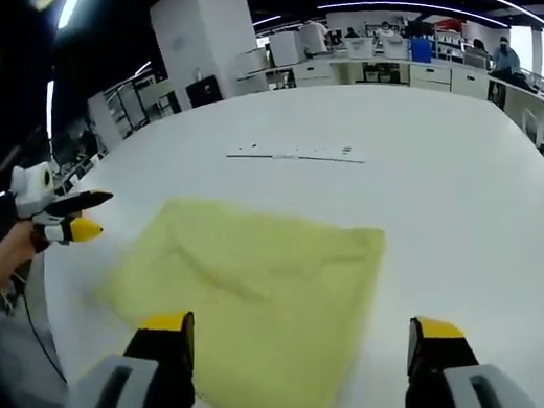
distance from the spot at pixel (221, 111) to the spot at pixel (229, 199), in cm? Around 70.5 cm
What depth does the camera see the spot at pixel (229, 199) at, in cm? Around 33.8 cm
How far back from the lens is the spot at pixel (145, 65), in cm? Around 449.8 cm
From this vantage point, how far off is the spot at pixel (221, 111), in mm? Around 896 mm
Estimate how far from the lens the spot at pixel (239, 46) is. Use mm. Around 2447 mm
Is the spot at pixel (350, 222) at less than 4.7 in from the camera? No
